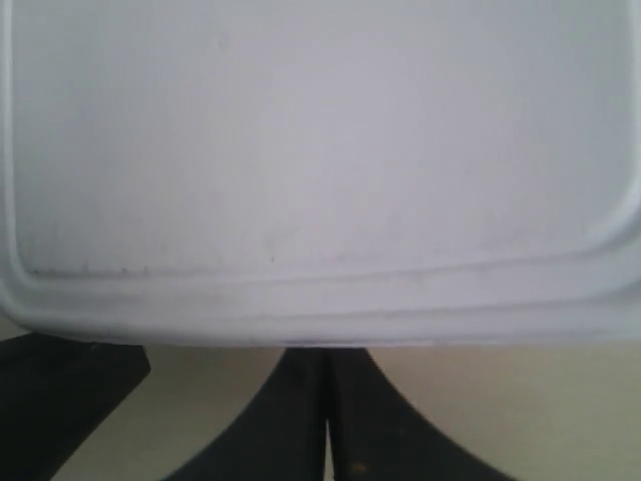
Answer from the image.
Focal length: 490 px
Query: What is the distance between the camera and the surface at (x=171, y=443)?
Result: Approximately 211 mm
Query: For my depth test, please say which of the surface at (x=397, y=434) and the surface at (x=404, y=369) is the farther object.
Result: The surface at (x=404, y=369)
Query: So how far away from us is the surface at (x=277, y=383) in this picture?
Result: Approximately 88 mm
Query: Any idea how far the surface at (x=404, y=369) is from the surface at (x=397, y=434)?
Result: Approximately 99 mm
